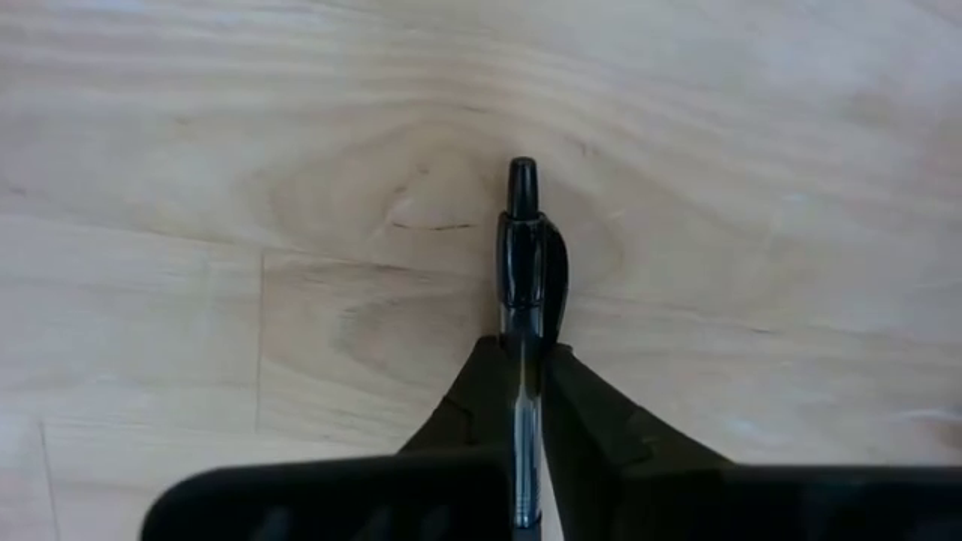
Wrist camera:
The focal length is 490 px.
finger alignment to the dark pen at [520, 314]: 3 millimetres to the left, 15 millimetres up.
